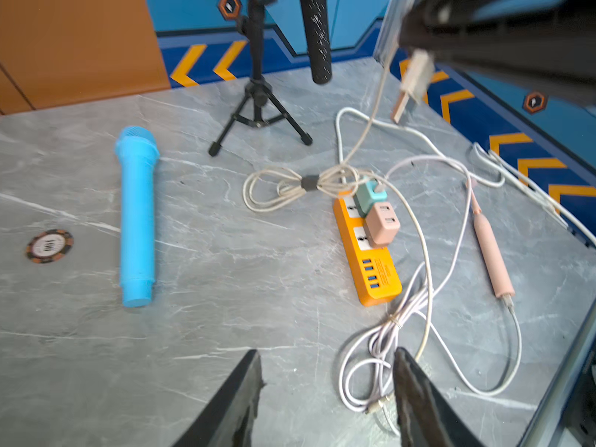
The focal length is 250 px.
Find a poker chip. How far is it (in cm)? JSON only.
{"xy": [50, 246], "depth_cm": 28.4}
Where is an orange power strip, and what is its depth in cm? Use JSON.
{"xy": [379, 278], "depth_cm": 32.1}
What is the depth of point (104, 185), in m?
0.340
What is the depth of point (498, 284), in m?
0.374
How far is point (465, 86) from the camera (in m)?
0.627
